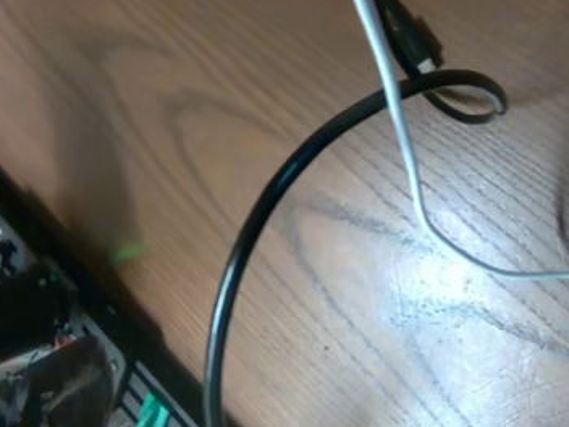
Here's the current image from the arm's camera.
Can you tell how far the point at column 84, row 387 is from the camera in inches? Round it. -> 4 in
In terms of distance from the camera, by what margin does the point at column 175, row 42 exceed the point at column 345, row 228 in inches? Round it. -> 2 in
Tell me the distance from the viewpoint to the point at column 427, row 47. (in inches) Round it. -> 10 in
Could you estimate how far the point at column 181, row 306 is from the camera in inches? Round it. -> 16 in
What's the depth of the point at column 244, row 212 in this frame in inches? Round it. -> 13 in
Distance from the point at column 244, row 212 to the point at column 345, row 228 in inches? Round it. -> 3 in
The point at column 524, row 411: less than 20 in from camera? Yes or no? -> Yes
